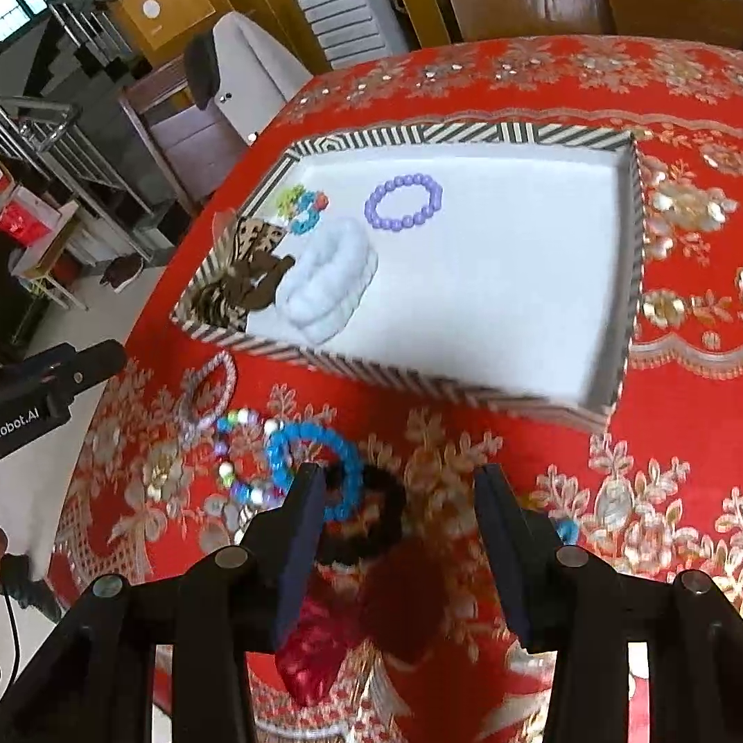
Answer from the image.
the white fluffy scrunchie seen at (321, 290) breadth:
5.0 centimetres
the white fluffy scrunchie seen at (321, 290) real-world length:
8.1 centimetres
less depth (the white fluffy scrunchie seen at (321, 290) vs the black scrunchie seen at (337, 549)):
The black scrunchie
